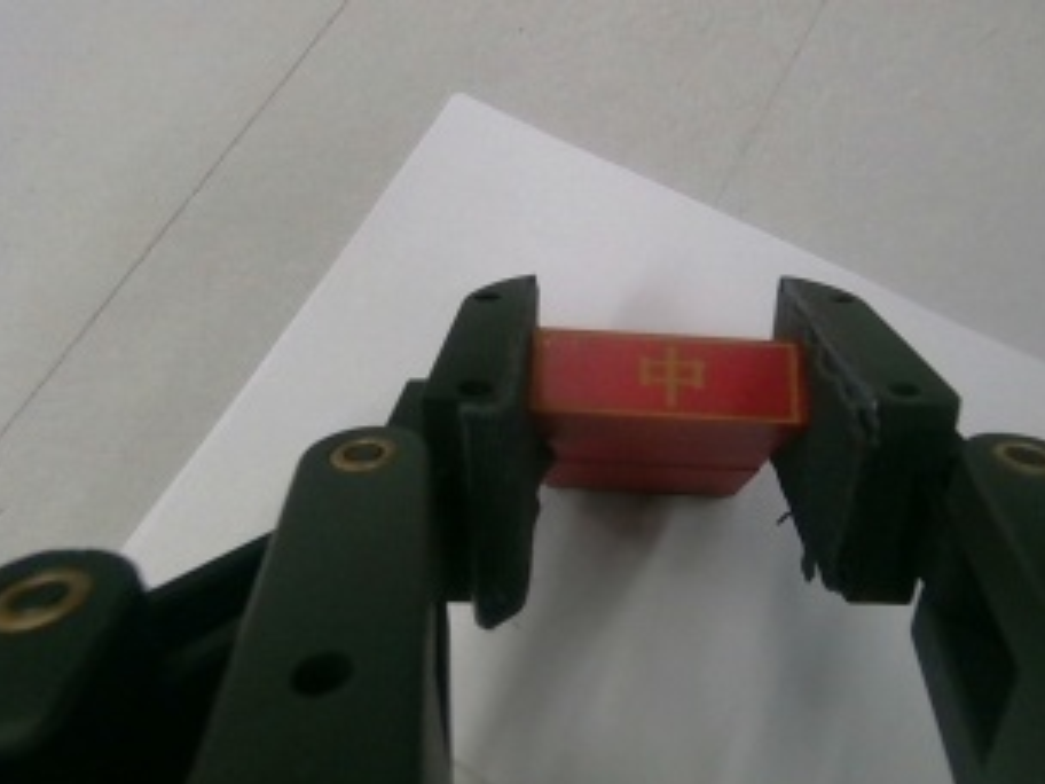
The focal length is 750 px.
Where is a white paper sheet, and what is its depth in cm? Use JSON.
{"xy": [689, 696], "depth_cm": 11.7}
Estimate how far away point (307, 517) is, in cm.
6.7
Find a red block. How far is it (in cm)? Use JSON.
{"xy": [668, 410], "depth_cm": 8.1}
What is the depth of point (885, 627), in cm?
12.1
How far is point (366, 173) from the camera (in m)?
0.147
